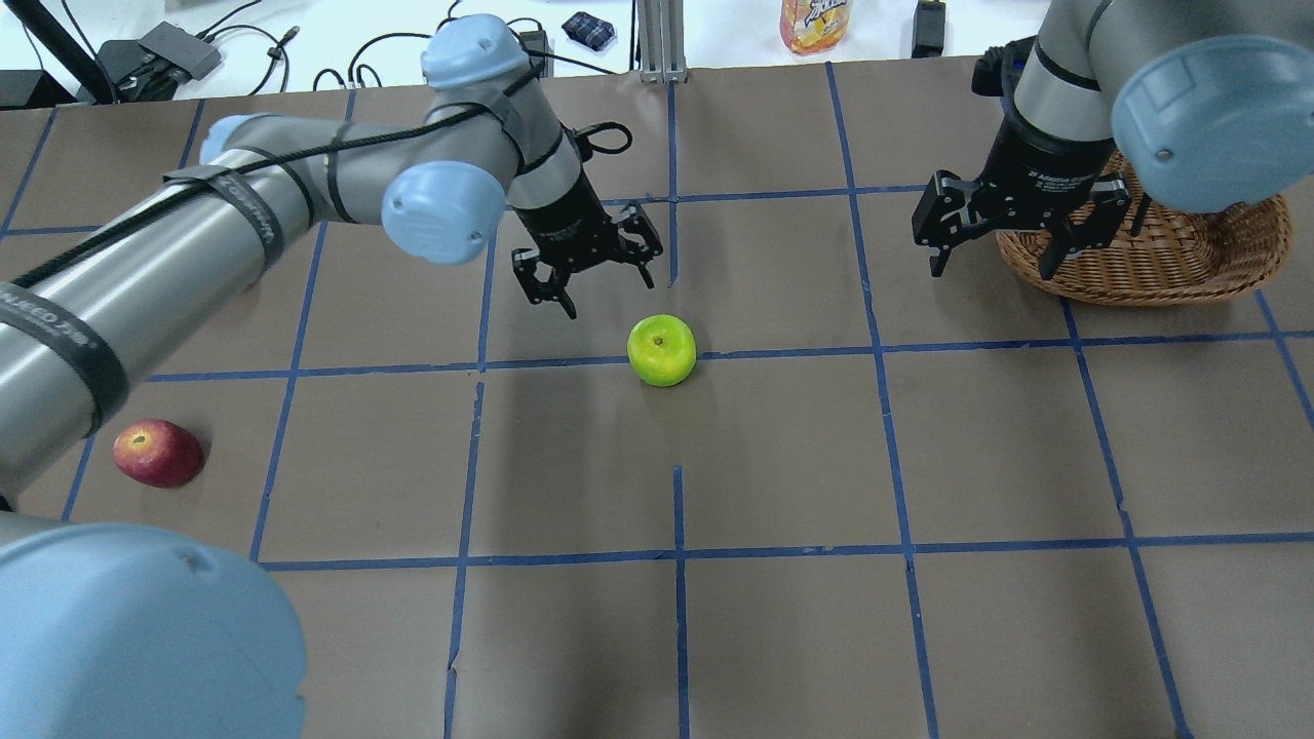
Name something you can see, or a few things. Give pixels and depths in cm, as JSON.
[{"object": "black power adapter", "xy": [929, 17], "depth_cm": 117.4}, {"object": "aluminium frame post", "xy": [661, 38], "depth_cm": 99.5}]
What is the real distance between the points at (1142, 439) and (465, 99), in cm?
79.3
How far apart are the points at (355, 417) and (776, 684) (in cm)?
57.2
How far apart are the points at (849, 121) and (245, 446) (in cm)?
90.4
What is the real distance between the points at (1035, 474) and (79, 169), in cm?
138.2
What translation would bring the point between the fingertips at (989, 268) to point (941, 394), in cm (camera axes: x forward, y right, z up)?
21.8, 4.4, -11.8
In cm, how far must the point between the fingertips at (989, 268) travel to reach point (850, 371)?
26.1
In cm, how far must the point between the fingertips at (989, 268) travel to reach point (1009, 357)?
27.9
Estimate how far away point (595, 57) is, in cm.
120.7
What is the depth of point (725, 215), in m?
0.970
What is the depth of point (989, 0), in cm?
121.2
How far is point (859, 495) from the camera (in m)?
0.801
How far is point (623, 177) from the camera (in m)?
1.001
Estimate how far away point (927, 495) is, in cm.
79.9
